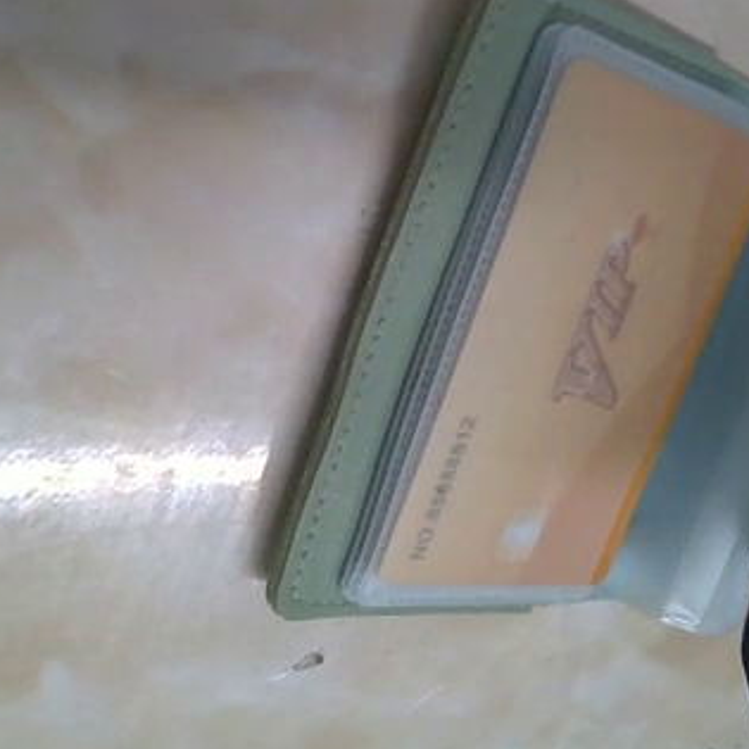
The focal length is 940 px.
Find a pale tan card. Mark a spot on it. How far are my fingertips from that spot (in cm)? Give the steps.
Where the fingertips would meet: at (334, 591), depth ≈ 9.4 cm
Pale tan card: at (636, 208), depth ≈ 14.9 cm
Ahead = object depth - fingertip depth = 14.9 - 9.4 = 5.5 cm
Right of the fingertips ≈ 4.8 cm
Down from the fingertips ≈ -4.1 cm
Distance = √(ahead² + right² + down²) = √(5.5² + 4.8² + (-4.1)²) = 8.4 cm
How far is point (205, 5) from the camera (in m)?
0.118
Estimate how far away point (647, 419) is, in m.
0.166
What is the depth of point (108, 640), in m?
0.138
